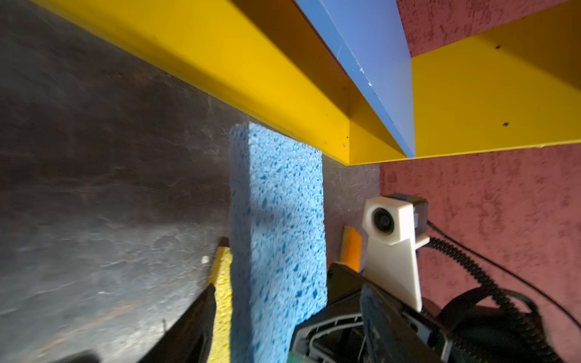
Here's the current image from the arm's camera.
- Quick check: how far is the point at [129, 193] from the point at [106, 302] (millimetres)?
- About 73 mm.
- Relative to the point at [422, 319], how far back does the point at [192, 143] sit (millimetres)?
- About 46 mm.
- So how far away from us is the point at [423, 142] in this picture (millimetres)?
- About 396 mm.
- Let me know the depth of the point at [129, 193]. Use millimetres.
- About 158 mm.
